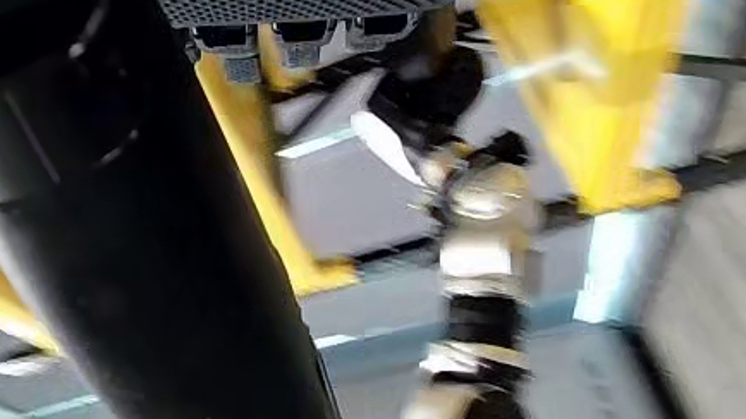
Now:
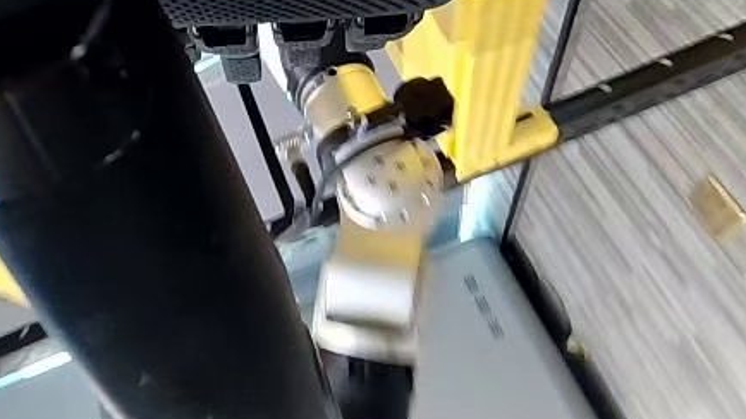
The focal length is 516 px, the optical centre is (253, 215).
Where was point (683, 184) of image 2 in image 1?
out of view
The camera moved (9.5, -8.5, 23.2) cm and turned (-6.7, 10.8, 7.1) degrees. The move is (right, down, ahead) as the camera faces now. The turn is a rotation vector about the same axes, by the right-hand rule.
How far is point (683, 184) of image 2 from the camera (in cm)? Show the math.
Same point in image 1: out of view, so can't triangulate
Depth ≈ 133.3 cm
